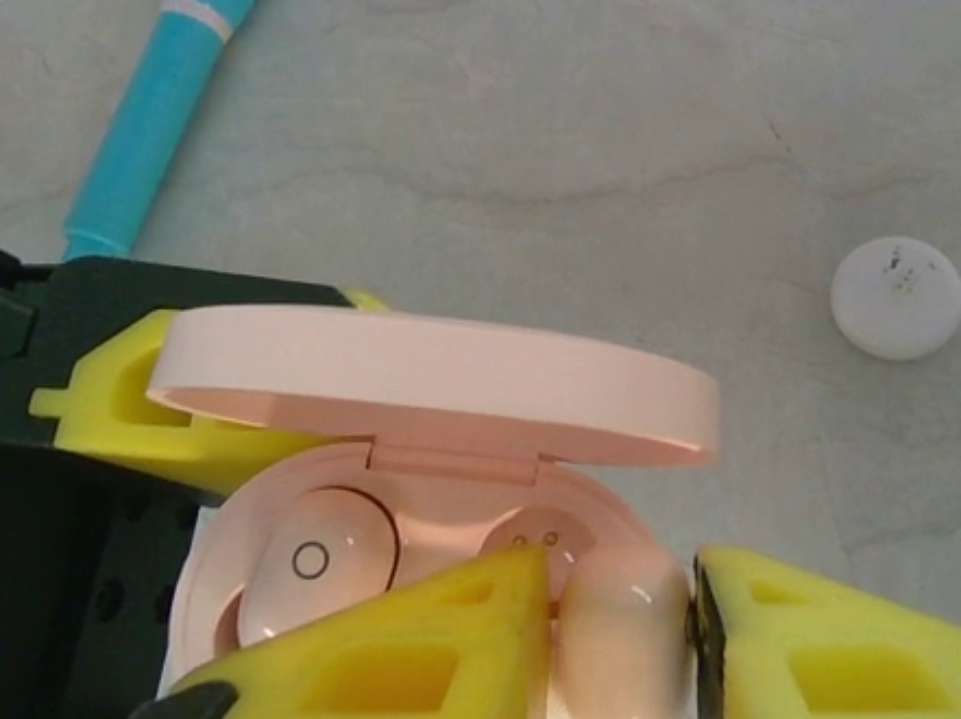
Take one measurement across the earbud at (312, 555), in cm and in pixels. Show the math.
True size: about 1.7 cm
Edges: (248, 581), (392, 524)
Apparent size = sqrt((392 - 248)^2 + (581 - 524)^2) = 155 px
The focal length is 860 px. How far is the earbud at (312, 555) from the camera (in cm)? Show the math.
Distance = focal length * true size / apparent size = 860 * 1.7 / 155 = 9.4 cm
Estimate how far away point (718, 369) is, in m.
0.348
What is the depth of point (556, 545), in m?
0.104
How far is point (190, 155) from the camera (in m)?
0.462
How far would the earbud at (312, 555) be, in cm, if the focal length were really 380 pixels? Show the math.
Distance = focal length * true size / apparent size = 380 * 1.7 / 155 = 4.2 cm
